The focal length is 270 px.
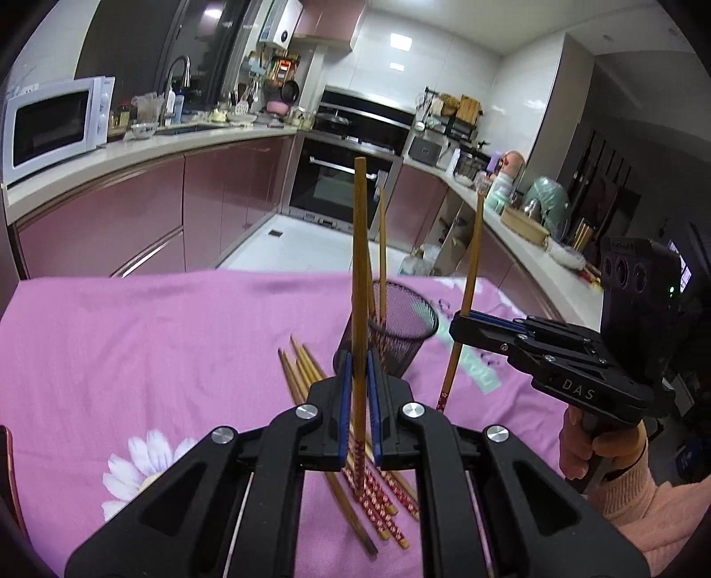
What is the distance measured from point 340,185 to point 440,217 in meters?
0.830

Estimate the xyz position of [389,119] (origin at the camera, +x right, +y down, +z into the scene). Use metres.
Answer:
(0.292, -1.471, 2.067)

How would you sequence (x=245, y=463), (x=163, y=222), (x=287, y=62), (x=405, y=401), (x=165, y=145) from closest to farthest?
1. (x=245, y=463)
2. (x=405, y=401)
3. (x=165, y=145)
4. (x=163, y=222)
5. (x=287, y=62)

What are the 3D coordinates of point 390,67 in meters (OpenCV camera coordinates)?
(0.305, -1.986, 1.871)

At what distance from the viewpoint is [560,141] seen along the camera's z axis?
3.501 ft

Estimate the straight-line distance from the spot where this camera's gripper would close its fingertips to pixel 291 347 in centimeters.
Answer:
16.9

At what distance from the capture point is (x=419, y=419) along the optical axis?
2.79 inches

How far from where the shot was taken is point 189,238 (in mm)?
999

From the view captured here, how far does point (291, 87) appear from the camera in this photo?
1949mm

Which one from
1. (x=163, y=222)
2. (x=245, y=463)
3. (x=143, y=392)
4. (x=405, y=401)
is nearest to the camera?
(x=245, y=463)

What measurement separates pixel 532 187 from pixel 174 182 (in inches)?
65.91

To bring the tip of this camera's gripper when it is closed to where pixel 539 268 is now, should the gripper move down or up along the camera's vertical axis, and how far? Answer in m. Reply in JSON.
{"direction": "up", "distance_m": 0.084}

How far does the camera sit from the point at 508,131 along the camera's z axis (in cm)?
146.1

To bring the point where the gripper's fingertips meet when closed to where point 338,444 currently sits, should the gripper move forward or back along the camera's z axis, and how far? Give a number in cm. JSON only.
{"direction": "back", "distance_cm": 6.5}

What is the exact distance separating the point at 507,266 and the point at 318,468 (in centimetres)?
89.6

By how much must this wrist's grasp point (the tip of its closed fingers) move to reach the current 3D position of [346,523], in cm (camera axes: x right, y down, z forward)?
(-0.7, 14.0, 1.7)

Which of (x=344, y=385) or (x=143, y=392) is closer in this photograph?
(x=344, y=385)

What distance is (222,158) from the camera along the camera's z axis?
40.59 inches

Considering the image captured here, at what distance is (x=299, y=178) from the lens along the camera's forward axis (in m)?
2.072

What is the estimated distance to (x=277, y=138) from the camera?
160.6cm

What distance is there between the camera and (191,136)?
2.573 feet

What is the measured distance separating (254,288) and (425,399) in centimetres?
24.5

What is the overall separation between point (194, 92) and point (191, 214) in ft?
4.052

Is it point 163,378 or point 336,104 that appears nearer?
point 163,378

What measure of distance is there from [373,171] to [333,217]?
51.6 centimetres

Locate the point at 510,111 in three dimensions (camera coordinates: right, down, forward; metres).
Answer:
(1.117, -1.277, 1.443)

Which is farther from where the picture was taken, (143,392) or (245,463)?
(143,392)
